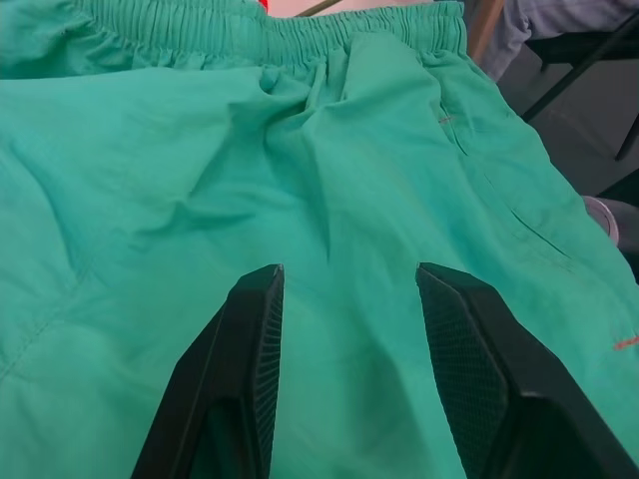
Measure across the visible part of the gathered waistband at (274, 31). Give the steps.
True span ≈ 16.9 cm
Edge pixels: (107, 30), (464, 34)
Apparent span = √((464 − 107)² + (34 − 30)²) = 357 px
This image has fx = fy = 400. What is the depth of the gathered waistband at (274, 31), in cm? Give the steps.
Distance = focal length × true span ÷ apparent span = 400 × 16.9 ÷ 357 = 18.9 cm
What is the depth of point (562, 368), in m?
0.063
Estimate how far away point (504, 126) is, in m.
0.195
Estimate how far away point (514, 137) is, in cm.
18.9
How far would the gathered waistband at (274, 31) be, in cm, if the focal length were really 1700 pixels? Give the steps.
Distance = focal length × true span ÷ apparent span = 1700 × 16.9 ÷ 357 = 80.5 cm
